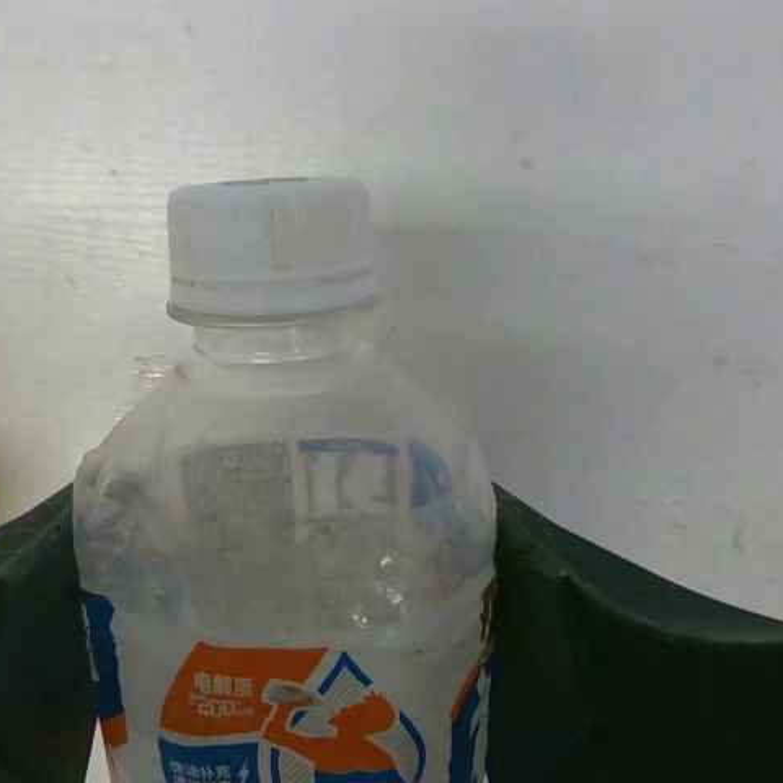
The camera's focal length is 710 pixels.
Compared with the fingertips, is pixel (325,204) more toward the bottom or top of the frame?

Pixel (325,204) is closer to the top edge than the fingertips.

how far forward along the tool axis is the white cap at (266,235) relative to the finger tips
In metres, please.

The axial distance from the jaws to the white cap at (266,235) is 0.007 m.

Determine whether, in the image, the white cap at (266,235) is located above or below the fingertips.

In the image, the white cap at (266,235) is above the fingertips.

